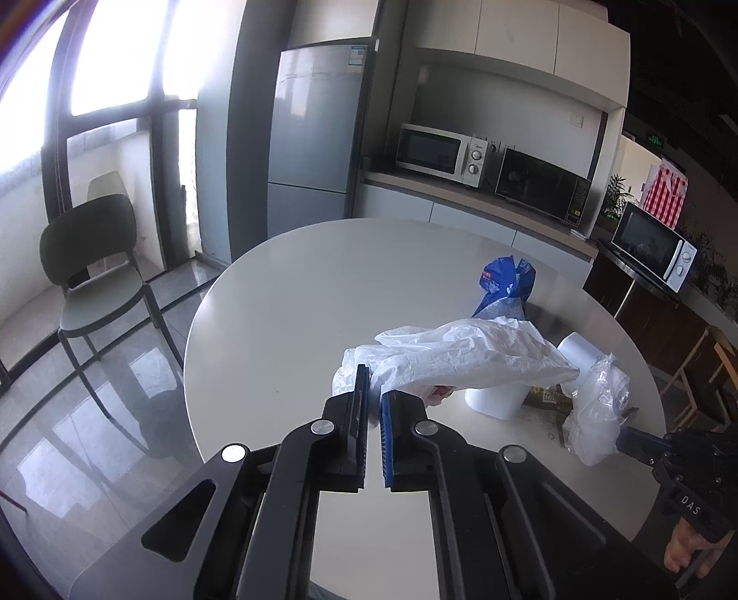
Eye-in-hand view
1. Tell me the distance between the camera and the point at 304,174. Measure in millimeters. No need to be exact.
1288
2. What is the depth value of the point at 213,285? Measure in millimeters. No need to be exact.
368
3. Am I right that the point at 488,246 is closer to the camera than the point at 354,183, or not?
yes
